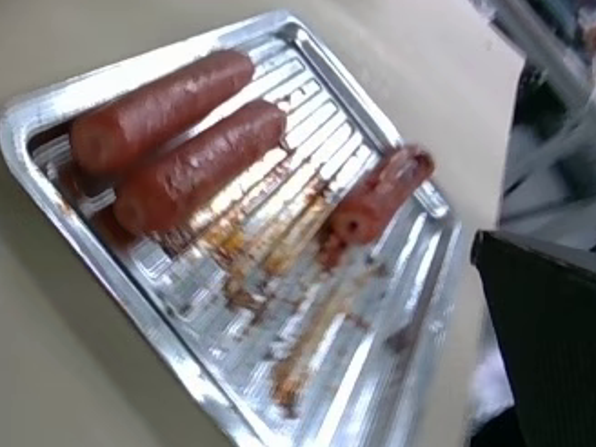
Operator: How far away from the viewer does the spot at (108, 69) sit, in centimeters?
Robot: 21.3
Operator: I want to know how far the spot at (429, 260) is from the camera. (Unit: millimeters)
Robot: 337
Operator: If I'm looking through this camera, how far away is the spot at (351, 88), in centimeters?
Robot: 39.1
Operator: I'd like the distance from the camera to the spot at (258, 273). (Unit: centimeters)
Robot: 23.6
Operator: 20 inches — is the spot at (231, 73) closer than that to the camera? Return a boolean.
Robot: True
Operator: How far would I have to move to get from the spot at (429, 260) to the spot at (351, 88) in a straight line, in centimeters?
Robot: 10.9
